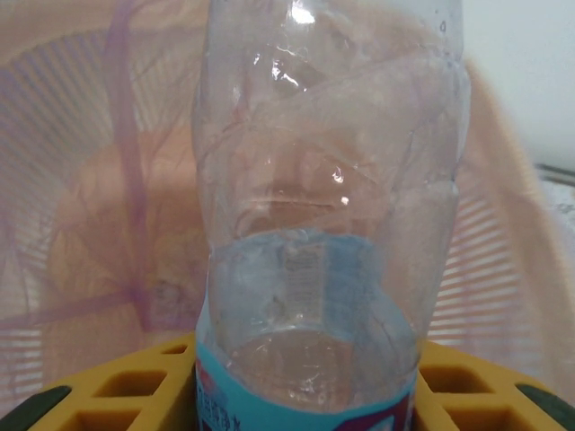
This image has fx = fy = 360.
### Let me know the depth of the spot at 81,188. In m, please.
approx. 0.231 metres

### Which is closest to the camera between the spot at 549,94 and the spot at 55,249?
the spot at 55,249

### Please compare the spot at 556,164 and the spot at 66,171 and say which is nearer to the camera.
the spot at 66,171

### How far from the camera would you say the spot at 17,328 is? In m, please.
approx. 0.204 metres

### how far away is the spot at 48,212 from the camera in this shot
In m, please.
approx. 0.217 metres

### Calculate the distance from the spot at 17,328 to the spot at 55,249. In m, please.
approx. 0.051 metres

